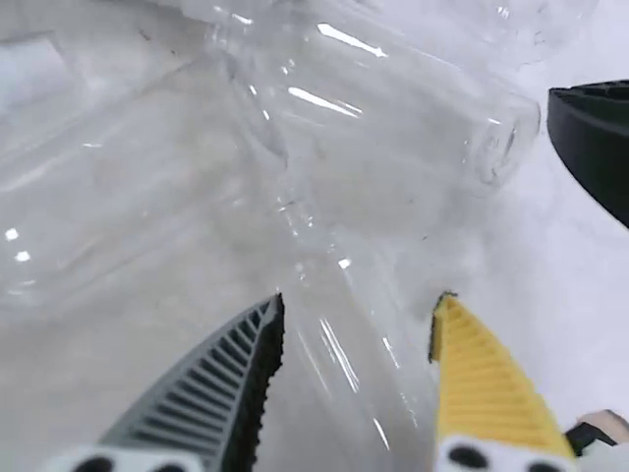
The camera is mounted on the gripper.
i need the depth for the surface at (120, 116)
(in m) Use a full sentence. The range from the camera to the surface at (120, 116) is 0.164 meters.
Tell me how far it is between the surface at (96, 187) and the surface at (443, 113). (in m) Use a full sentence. The distance separating the surface at (96, 187) and the surface at (443, 113) is roughly 0.146 meters.
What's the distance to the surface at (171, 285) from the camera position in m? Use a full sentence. Relative to the camera, the surface at (171, 285) sits at a depth of 0.163 meters.
